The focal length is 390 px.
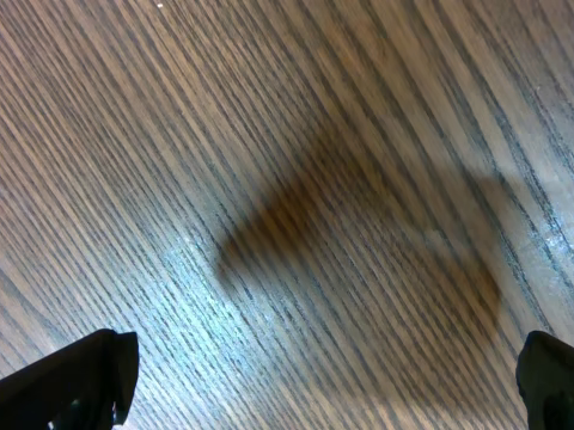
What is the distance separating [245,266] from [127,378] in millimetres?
43

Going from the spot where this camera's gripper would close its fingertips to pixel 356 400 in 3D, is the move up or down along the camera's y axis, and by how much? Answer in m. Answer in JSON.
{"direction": "down", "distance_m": 0.026}

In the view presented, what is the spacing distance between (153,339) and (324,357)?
0.192 feet

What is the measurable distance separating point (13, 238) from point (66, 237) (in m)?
0.02

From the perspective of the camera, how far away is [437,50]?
96 mm

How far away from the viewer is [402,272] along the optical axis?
11.1cm

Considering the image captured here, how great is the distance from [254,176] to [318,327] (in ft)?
0.17

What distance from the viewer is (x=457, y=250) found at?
4.17 inches

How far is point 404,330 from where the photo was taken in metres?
0.12

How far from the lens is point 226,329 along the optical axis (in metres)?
0.13

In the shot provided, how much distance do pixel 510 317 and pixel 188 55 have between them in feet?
0.39

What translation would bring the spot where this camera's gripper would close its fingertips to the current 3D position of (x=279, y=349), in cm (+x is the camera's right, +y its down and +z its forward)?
(-0.7, 0.9, 3.0)

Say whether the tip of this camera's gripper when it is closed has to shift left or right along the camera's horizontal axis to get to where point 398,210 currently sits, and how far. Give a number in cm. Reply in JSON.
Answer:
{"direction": "right", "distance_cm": 2.6}

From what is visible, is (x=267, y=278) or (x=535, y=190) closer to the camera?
(x=535, y=190)

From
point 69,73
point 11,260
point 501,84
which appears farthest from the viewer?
point 11,260

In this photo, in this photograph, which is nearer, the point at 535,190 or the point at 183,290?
the point at 535,190

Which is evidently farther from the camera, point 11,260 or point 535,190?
point 11,260

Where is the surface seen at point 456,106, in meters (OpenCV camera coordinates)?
(0.044, -0.028, 0.098)

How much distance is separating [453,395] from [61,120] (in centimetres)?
14.8

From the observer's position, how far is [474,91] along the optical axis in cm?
9.6

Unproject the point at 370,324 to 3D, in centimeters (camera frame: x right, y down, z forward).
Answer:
(2.5, 3.3, 11.7)

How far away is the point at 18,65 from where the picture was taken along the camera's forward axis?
4.80 inches

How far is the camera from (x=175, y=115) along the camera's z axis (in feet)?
0.38

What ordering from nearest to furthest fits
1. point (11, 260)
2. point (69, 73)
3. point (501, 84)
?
point (501, 84) → point (69, 73) → point (11, 260)

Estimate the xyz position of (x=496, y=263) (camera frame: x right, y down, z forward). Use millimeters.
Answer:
(59, 14, 104)

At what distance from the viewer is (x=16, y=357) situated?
0.15 meters

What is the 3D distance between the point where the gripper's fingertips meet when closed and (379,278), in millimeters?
32
